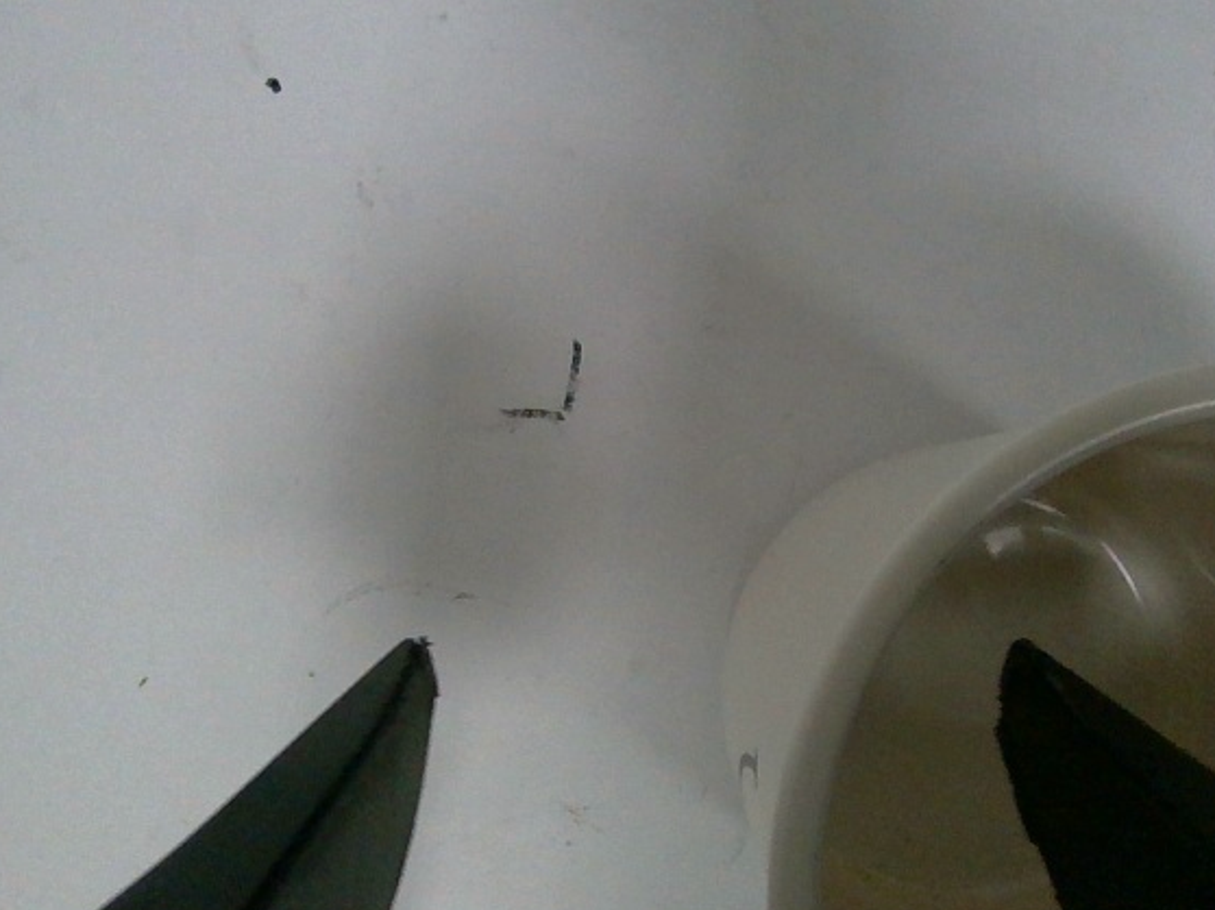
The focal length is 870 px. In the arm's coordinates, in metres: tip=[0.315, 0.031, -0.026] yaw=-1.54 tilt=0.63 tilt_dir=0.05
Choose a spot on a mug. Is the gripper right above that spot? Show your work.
Mug: at (861, 649)
Going straight down, the gripper lands at: (668, 613)
Offset right in the image: about 0.015 m
Offset up in the image: about 0.002 m
Image right, in the arm's axes = (cos(yaw), sin(yaw)) = (cos(-1.54), sin(-1.54)) = (0.031, -1.000)
Image up, in the arm's axes = (-sin(yaw), cos(yaw)) = (1.000, 0.031)
Move = offset right * image right + offset up * image up = 0.015 * (0.031, -1.000) + 0.002 * (1.000, 0.031) = (0.002, -0.015) m
Goal = tip + move = (0.315, 0.031) + (0.002, -0.015) = (0.317, 0.016) m
Length of the move = sqrt(0.002^2 + (-0.015)^2) = 0.015 m
Lined up (within 0.02 m)? 0.015 < 0.02, so yes
